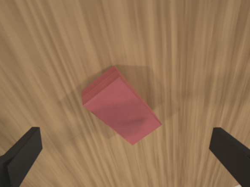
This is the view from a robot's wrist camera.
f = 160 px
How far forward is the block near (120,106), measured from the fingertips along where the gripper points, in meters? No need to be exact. 0.02 meters.
